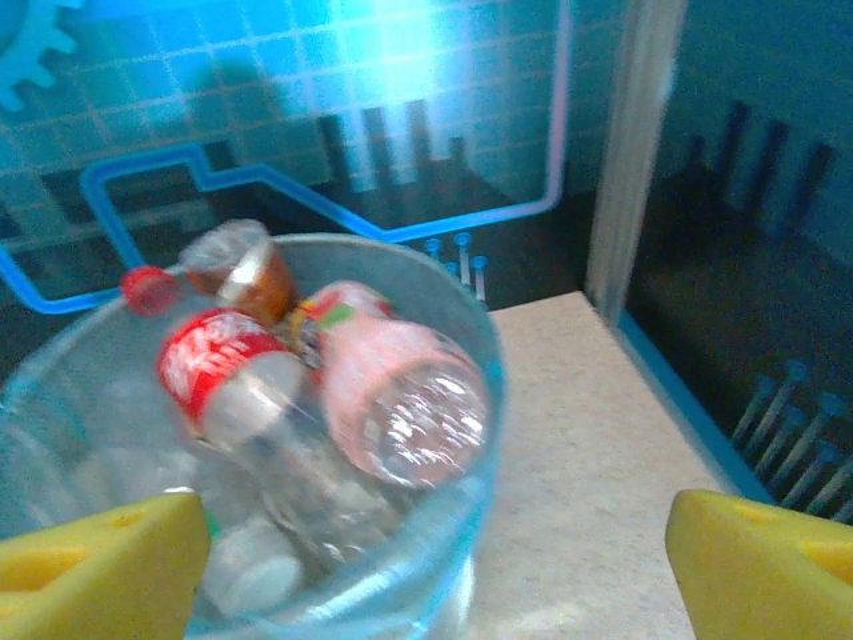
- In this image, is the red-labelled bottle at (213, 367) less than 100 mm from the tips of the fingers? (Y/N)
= N
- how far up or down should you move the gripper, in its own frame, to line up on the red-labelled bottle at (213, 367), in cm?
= down by 6.2
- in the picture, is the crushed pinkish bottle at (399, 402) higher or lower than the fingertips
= higher
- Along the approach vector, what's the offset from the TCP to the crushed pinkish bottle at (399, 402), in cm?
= 10.0
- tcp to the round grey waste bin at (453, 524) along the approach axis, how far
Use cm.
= 8.5
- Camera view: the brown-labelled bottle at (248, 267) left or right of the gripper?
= left
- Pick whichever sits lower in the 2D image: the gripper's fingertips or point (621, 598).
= point (621, 598)
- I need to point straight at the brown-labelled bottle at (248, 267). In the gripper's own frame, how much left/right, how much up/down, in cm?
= left by 11.2, then down by 3.7
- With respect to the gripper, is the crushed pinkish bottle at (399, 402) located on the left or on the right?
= left
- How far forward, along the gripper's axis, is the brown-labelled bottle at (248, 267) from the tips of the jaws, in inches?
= 9.1
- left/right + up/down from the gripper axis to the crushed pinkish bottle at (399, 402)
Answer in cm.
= left by 1.3, then down by 4.4
